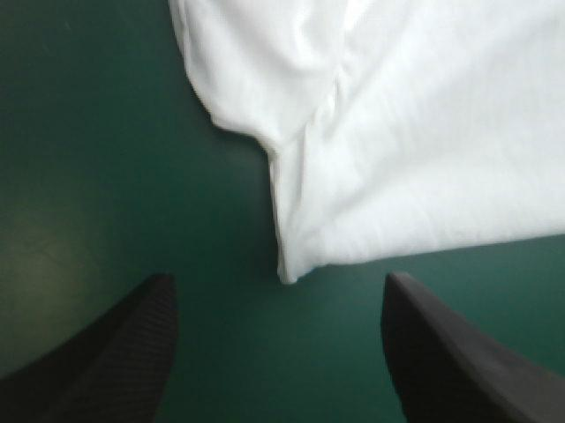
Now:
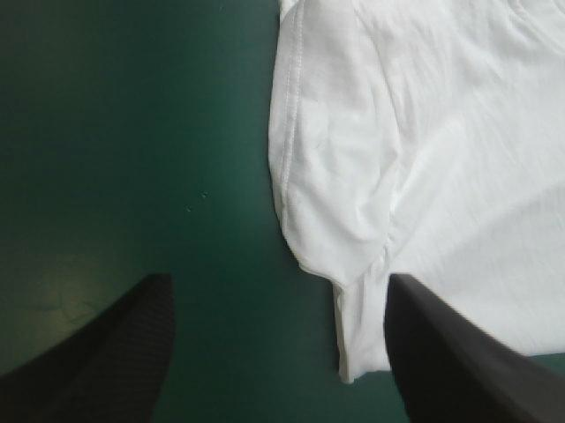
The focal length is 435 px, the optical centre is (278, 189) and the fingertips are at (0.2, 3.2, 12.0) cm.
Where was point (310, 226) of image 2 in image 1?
[222, 53]
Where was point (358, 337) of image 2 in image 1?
[297, 217]
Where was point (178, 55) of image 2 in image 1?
out of view
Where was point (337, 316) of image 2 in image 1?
[272, 191]
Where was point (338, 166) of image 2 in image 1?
out of view
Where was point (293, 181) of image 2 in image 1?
out of view
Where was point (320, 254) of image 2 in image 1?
[239, 96]
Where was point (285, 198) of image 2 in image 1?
[184, 12]
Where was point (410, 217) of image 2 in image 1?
[375, 41]
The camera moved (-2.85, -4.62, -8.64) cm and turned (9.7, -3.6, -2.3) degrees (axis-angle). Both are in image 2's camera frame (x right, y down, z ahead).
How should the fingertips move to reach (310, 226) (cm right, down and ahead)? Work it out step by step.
Match in image 1: (222, 53)
Lens distortion: small
With the camera's turn undone = (222, 53) rotated by (-9.7, 3.6, 2.3) degrees = (255, 130)
Disparity in y = 130 − 226 = -96 px
Pixels from centre = 130 − 189 = -59 px
Depth = (focal length × move down − pixels from centre × move ahead) ÷ disparity = (435 × (-4.62) − (-59) × (-8.64)) ÷ (-96) = (-2009.7 − 509.76) ÷ (-96) = -2519.46 ÷ (-96) = 26.2 cm
Right of the camera = (x − centre x) × depth ÷ focal length = (310 − 278) × 26.2 ÷ 435 = 1.9 cm
Down from the camera = (y − centre y) × depth ÷ focal length = (226 − 189) × 26.2 ÷ 435 = 2.2 cm
From the fingertips = (right, down, depth) − fingertips = (1.9, 2.2, 26.2) − (0.2, 3.2, 12.0) = (1.7, -1.0, 14.2) cm
Would the fingertips close on that exact spot? no
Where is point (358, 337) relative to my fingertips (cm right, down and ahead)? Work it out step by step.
Match in image 1: (297, 217)
Lens distortion: small
With the camera's turn undone = (297, 217) rotated by (-9.7, 3.6, 2.3) degrees = (323, 294)
Disparity in y = 294 − 337 = -43 px
Pixels from centre = 294 − 189 = 105 px
Depth = (focal length × move down − pixels from centre × move ahead) ÷ disparity = (435 × (-4.62) − 105 × (-8.64)) ÷ (-43) = (-2009.7 − (-907.2)) ÷ (-43) = -1102.5 ÷ (-43) = 25.6 cm
Right of the camera = (x − centre x) × depth ÷ focal length = (358 − 278) × 25.6 ÷ 435 = 4.7 cm
Down from the camera = (y − centre y) × depth ÷ focal length = (337 − 189) × 25.6 ÷ 435 = 8.7 cm
From the fingertips = (right, down, depth) − fingertips = (4.7, 8.7, 25.6) − (0.2, 3.2, 12.0) = (4.5, 5.5, 13.6) cm
Would the fingertips close on that exact spot? no
